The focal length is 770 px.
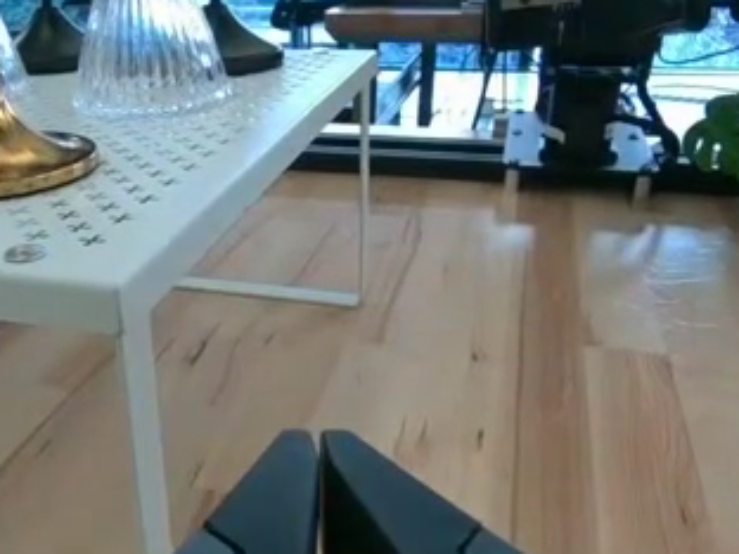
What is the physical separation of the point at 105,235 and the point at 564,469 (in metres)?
0.258

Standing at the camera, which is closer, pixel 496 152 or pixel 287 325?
pixel 287 325

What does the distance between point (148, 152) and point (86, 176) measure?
0.098 ft

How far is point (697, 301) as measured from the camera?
0.534 metres

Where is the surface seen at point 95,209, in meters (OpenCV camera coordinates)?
(-0.077, -0.019, 0.209)

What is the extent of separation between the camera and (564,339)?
0.481 m

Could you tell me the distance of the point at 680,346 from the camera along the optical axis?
48.0 cm

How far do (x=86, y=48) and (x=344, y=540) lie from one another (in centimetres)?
29.4

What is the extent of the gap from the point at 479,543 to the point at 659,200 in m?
0.692

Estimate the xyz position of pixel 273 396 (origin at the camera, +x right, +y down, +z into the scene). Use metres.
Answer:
(-0.053, 0.065, 0.414)

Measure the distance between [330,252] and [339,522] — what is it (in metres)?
0.514

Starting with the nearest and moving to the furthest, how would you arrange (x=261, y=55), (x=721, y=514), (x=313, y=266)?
(x=721, y=514) < (x=261, y=55) < (x=313, y=266)

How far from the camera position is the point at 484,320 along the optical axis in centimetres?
50.1

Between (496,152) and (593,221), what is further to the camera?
(496,152)

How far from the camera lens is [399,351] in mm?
462

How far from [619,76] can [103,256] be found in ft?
2.053

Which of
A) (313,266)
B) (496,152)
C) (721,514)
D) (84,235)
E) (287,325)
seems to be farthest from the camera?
(496,152)

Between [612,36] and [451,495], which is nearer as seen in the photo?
[451,495]

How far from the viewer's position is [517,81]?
767 millimetres

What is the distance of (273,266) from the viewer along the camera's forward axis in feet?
1.876

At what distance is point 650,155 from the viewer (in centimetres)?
74.4

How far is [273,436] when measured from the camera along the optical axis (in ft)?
1.246

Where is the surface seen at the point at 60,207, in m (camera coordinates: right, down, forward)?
(-0.087, -0.020, 0.209)
